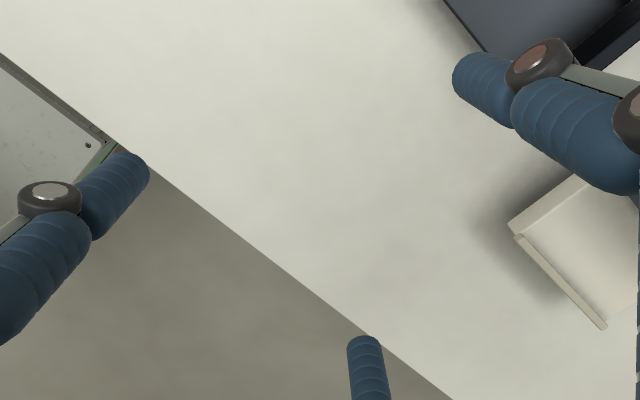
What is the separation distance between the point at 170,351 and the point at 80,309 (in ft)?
1.065

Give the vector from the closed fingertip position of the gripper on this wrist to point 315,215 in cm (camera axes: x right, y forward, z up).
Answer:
(-0.5, 23.1, -0.9)

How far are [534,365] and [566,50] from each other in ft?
1.595

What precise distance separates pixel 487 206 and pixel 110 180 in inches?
13.42

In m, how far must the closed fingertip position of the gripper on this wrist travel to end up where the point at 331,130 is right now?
0.204

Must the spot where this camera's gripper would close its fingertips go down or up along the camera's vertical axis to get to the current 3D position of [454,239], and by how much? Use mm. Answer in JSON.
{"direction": "down", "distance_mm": 33}

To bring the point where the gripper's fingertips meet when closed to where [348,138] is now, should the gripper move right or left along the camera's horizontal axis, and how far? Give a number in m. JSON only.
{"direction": "right", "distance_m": 0.023}

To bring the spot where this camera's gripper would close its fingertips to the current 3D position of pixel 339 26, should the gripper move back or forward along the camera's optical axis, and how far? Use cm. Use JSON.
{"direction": "forward", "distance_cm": 15.7}

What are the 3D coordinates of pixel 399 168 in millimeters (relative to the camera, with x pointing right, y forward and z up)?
(69, 378, 27)

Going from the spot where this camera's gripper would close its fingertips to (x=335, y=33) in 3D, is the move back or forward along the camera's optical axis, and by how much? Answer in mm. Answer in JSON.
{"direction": "forward", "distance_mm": 160}

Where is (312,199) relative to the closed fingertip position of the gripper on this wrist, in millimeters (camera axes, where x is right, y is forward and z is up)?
(-7, 223, 5)

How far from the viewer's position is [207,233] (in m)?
1.290

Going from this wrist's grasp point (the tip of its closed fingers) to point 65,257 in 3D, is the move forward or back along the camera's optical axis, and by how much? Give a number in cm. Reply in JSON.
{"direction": "back", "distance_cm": 6.2}

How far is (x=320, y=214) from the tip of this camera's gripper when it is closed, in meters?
0.231

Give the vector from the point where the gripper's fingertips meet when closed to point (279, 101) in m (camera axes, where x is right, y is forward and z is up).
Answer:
(-0.033, 0.183, 0.084)

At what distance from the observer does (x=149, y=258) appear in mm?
1328

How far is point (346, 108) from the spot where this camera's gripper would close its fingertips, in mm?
203

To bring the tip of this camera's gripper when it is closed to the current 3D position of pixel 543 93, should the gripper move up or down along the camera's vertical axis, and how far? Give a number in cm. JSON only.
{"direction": "up", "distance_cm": 2.7}

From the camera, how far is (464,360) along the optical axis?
48.5 centimetres

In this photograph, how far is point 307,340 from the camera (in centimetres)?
149.1
